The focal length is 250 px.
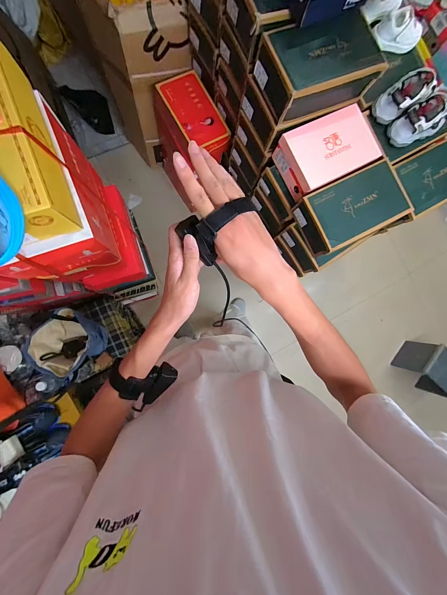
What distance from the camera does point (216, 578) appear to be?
16.3cm

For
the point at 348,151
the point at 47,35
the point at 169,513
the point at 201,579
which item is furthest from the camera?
the point at 47,35

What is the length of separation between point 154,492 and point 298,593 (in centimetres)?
14.3

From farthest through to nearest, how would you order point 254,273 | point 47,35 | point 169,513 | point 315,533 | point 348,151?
point 47,35 > point 348,151 > point 254,273 > point 169,513 > point 315,533

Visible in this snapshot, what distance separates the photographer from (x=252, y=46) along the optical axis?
0.698 m

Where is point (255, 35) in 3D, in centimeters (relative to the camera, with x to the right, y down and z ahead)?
(8.6, -70.5, 66.1)

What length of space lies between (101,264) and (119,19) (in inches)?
34.85

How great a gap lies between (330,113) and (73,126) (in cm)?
146.8

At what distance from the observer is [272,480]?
8.99 inches

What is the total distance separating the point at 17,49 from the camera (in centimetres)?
109.3

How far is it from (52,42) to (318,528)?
7.582 feet

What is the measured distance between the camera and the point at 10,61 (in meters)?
0.419

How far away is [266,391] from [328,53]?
89.1 cm

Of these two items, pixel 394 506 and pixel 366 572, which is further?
pixel 394 506

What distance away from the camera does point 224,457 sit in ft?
0.833

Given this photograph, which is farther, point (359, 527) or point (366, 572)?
point (359, 527)

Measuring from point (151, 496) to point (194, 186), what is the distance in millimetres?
324

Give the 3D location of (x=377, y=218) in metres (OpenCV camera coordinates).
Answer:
(0.487, -0.249, 0.777)

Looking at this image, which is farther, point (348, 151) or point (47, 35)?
point (47, 35)

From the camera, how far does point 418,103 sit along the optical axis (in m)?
0.751

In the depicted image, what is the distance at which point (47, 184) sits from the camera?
0.392 meters

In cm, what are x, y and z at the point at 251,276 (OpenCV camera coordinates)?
(3.6, -2.7, 32.3)

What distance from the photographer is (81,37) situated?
1.391 m
